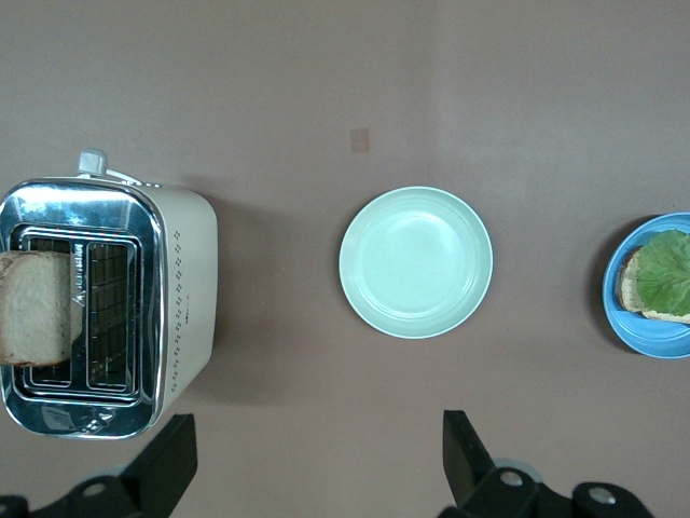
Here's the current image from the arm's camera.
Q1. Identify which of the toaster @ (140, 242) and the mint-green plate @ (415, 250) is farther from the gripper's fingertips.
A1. the mint-green plate

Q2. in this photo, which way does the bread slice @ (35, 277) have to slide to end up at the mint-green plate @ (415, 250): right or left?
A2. right

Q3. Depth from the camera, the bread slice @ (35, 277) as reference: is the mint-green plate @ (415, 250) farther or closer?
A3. farther

